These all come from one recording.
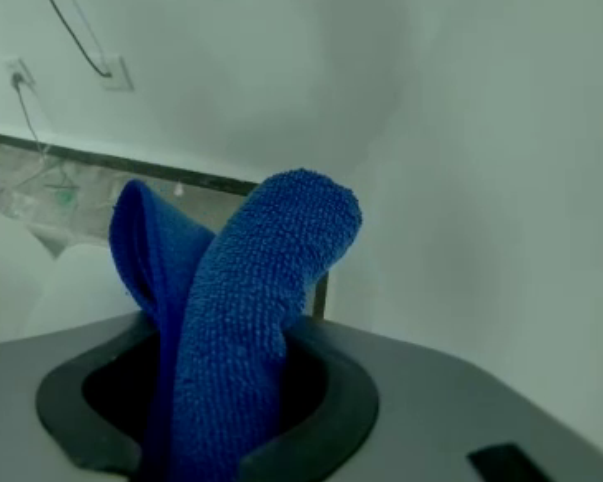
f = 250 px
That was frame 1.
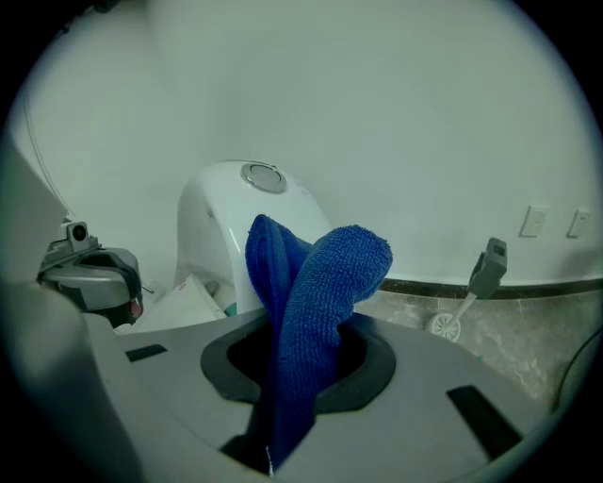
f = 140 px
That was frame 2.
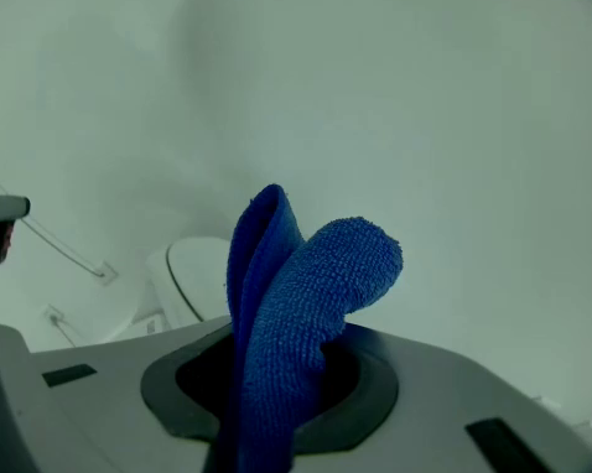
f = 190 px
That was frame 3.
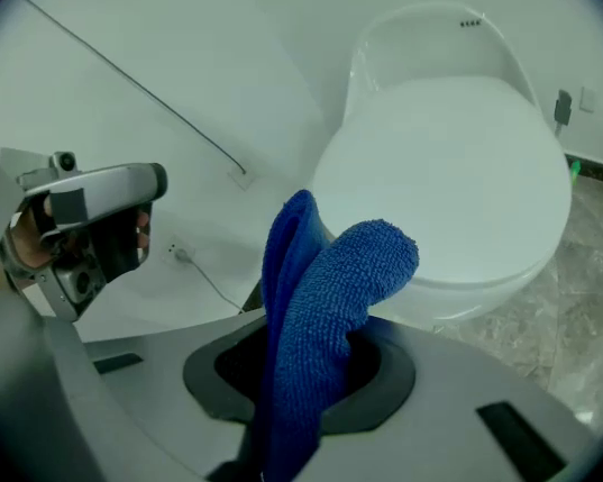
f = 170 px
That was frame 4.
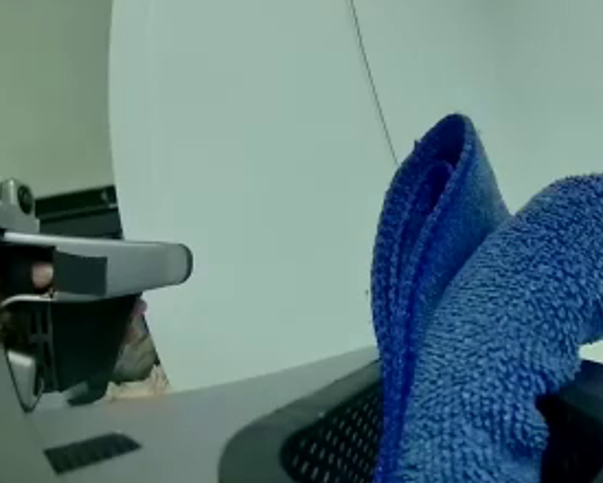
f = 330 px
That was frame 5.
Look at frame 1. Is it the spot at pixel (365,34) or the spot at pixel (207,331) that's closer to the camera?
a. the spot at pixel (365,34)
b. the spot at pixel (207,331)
b. the spot at pixel (207,331)
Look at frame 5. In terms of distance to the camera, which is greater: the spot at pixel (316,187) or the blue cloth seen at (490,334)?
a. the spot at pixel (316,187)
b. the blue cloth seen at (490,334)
a. the spot at pixel (316,187)
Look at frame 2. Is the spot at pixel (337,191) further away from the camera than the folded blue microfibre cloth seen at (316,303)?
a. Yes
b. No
a. Yes
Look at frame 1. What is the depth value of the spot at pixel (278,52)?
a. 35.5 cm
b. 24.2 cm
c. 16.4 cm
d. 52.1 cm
a. 35.5 cm
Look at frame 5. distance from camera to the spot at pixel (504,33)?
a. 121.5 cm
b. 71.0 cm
a. 121.5 cm
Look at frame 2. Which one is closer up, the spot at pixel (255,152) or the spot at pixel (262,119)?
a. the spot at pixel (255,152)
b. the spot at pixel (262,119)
b. the spot at pixel (262,119)
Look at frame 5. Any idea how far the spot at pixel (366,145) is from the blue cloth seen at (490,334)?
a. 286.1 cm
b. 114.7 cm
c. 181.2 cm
b. 114.7 cm
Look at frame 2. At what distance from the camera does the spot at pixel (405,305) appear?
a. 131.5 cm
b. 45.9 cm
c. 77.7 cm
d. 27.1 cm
b. 45.9 cm
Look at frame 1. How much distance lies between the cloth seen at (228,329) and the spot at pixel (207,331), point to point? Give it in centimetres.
0.6 cm
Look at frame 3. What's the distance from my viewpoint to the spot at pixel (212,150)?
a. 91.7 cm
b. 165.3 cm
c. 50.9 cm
c. 50.9 cm
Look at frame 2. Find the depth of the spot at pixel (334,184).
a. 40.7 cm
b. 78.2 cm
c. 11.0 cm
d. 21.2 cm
a. 40.7 cm
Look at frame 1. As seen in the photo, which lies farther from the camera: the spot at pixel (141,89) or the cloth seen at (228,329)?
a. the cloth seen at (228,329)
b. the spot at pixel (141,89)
b. the spot at pixel (141,89)
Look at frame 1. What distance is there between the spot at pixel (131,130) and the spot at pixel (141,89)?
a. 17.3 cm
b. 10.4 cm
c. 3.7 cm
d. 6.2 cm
a. 17.3 cm
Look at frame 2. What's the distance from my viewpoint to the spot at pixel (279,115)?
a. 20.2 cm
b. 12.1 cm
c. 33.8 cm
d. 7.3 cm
c. 33.8 cm
